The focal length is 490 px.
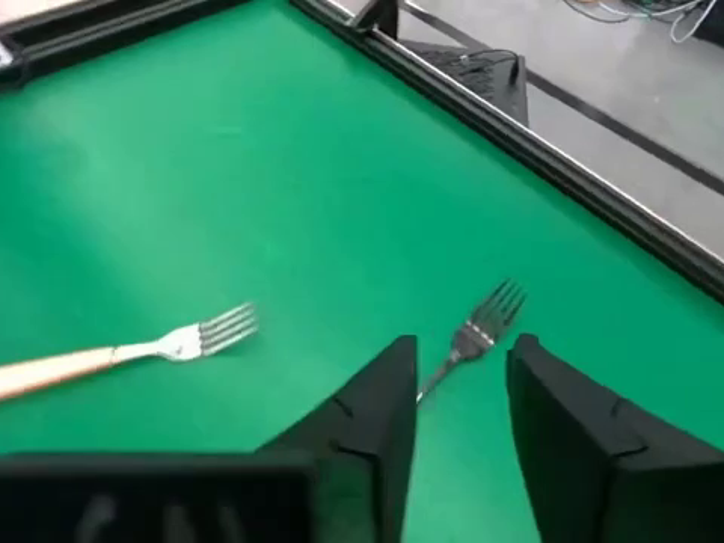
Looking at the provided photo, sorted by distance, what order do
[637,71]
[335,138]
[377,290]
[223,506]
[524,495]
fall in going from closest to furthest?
[223,506]
[524,495]
[377,290]
[335,138]
[637,71]

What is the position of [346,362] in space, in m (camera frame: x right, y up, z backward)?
(-0.010, -0.063, -0.341)

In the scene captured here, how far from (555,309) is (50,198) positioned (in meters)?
0.409

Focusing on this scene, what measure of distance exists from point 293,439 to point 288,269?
0.325 m

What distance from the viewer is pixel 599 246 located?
39.8cm

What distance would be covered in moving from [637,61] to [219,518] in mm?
2513

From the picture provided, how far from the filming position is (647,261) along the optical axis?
387 mm

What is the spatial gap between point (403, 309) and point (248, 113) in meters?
0.258

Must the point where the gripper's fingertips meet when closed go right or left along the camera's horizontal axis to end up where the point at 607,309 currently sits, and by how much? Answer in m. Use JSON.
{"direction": "right", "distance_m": 0.169}

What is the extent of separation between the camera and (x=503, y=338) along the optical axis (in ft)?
1.152

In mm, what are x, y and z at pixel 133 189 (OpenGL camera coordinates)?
(-186, 68, -423)

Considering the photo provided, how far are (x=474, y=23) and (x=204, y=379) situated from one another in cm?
232.3

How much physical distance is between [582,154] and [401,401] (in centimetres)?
184.3

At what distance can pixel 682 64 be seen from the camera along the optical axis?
1998 mm

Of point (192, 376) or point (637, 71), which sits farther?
point (637, 71)

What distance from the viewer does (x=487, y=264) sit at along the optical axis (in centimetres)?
38.9

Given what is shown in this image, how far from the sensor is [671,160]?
5.430 feet

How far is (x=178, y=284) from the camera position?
37.1 centimetres

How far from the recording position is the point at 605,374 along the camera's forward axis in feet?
1.092

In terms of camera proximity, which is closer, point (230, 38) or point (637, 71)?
point (230, 38)

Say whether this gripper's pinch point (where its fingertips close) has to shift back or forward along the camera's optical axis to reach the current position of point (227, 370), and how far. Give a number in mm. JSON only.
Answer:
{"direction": "forward", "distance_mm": 227}

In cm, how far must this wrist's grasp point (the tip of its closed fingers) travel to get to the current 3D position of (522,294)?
28.4

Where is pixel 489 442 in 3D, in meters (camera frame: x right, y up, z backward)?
(0.083, -0.112, -0.310)

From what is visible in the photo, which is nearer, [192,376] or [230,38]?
[192,376]

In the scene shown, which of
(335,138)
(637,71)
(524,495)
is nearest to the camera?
(524,495)

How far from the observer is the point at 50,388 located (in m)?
0.325

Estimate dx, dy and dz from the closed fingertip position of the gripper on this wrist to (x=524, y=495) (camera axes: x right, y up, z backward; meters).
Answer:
(0.078, -0.120, -0.184)
